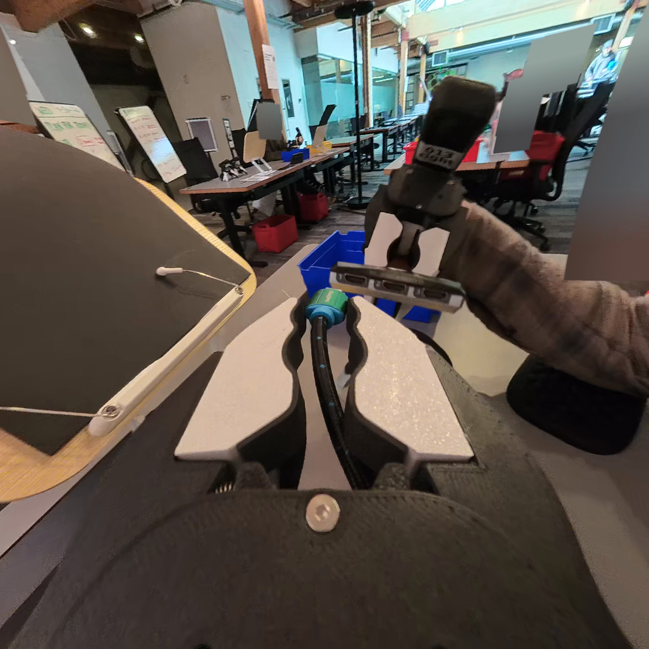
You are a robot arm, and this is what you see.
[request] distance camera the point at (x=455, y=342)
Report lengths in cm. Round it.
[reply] It's about 48 centimetres away.
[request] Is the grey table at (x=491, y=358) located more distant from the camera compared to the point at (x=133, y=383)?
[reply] yes
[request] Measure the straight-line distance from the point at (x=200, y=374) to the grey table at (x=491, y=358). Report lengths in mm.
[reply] The distance is about 475 millimetres.
